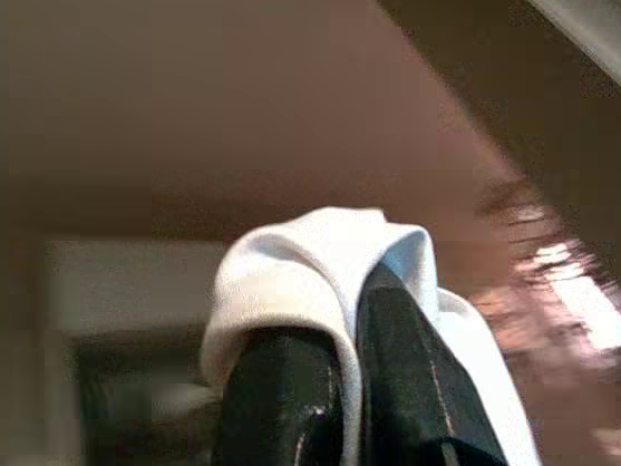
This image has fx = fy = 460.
true distance the spot at pixel (361, 399) to the spot at pixel (426, 294) = 43 millimeters
farther from lens, the spot at pixel (299, 251) or the spot at pixel (445, 374) = the spot at pixel (299, 251)
sensor-to-spot at pixel (352, 297) distance = 76 millimeters
farther one between the spot at pixel (361, 399) and the spot at pixel (346, 226) = the spot at pixel (346, 226)
